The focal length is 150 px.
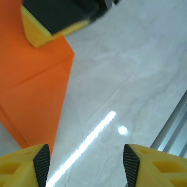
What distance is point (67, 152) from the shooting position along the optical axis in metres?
0.168

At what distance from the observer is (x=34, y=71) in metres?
0.157

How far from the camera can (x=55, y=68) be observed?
16.6 centimetres

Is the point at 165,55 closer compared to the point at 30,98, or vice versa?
the point at 30,98

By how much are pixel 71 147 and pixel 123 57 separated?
0.142m

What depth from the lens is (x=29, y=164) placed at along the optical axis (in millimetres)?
64

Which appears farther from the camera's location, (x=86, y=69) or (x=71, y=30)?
(x=86, y=69)

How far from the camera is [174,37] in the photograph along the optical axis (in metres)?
0.278

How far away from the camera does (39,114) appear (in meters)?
0.152

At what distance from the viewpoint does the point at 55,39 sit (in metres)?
0.170

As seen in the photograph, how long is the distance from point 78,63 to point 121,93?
7.1 centimetres

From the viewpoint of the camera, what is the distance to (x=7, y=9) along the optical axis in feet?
0.510

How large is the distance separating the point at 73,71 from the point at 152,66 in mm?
131

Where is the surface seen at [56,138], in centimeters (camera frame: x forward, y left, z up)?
(16.5, 4.1, -4.9)

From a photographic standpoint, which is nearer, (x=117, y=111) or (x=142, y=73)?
(x=117, y=111)

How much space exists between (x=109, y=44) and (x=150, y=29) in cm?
8.9

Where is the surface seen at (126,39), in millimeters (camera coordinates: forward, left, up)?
(230, -49, 81)
